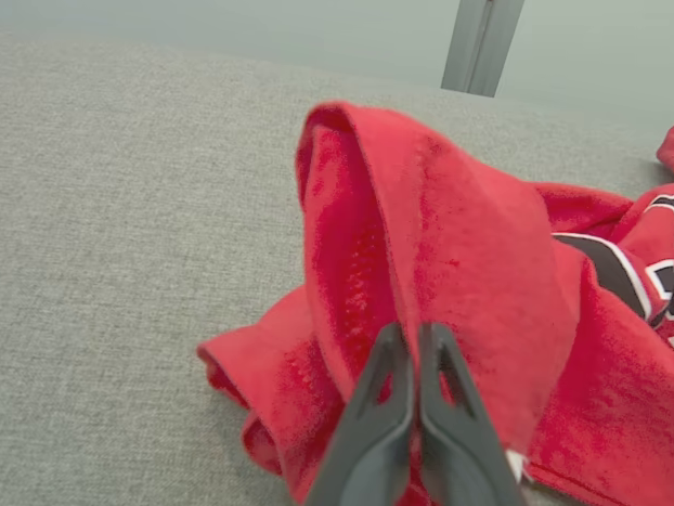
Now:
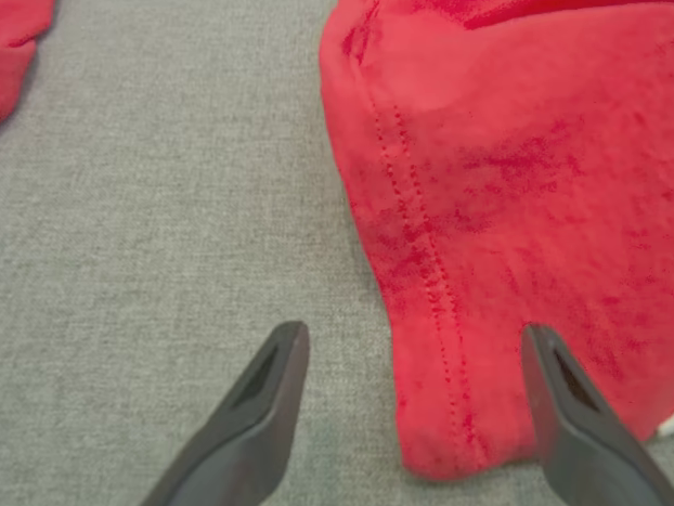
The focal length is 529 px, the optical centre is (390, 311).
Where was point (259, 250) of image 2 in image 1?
[43, 428]
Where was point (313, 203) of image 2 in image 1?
[113, 379]
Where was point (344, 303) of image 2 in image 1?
[112, 494]
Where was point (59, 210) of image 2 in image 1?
out of view
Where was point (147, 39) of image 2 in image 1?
[4, 176]
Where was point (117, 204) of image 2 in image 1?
out of view
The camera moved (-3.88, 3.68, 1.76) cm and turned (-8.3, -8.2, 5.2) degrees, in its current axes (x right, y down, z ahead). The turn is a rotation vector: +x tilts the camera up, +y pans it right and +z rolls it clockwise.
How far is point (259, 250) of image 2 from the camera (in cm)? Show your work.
In image 1: (43, 428)
Lens distortion: small
With the camera's turn undone = (43, 428) rotated by (8.3, 8.2, -5.2) degrees = (156, 368)
Shift in y = 368 - 250 = 118 px
Pixels from centre = 368 - 311 = 57 px
Depth = (focal length * move down - pixels from centre * move ahead) / shift = (529 * 3.68 - 57 * 1.76) / 118 = (1946.72 - 100.32) / 118 = 1846.4 / 118 = 15.6 cm
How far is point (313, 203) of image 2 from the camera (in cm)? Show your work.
In image 1: (113, 379)
Lens distortion: small
With the camera's turn undone = (113, 379) rotated by (8.3, 8.2, -5.2) degrees = (209, 320)
Shift in y = 320 - 203 = 117 px
Pixels from centre = 320 - 311 = 9 px
Depth = (focal length * move down - pixels from centre * move ahead) / shift = (529 * 3.68 - 9 * 1.76) / 117 = (1946.72 - 15.84) / 117 = 1930.88 / 117 = 16.5 cm
